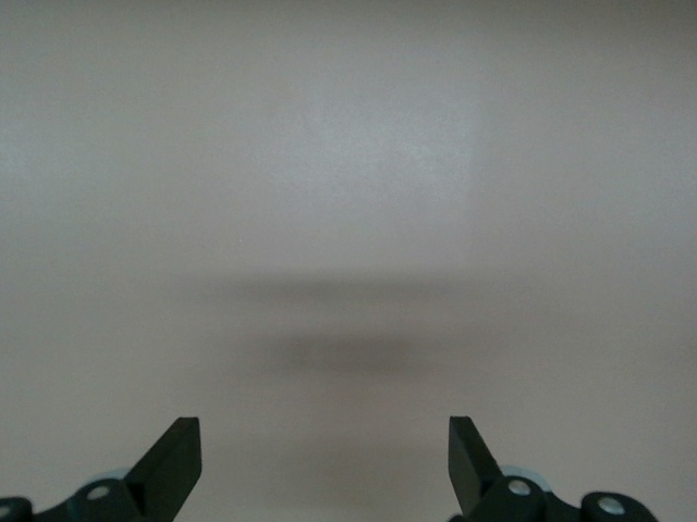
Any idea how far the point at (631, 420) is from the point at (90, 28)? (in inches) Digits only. 31
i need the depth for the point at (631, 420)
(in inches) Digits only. 20
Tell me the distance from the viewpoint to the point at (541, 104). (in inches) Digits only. 19
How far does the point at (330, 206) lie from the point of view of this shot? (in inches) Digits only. 20
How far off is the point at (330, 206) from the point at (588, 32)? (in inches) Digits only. 14
